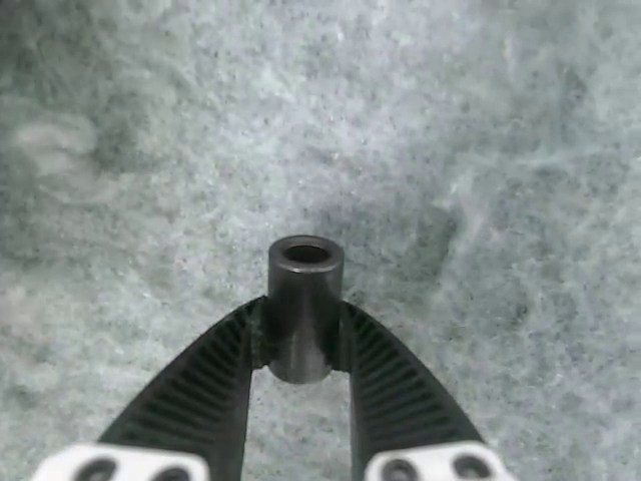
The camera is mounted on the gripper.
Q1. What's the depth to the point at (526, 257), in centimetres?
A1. approximately 14.1 centimetres

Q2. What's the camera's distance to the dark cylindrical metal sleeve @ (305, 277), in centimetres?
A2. approximately 11.2 centimetres

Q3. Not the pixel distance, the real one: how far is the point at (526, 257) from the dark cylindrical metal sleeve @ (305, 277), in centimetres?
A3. approximately 7.3 centimetres

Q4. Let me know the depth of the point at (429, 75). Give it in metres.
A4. approximately 0.133 metres

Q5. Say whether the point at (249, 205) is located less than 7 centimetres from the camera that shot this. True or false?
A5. false

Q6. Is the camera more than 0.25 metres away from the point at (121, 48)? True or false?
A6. false

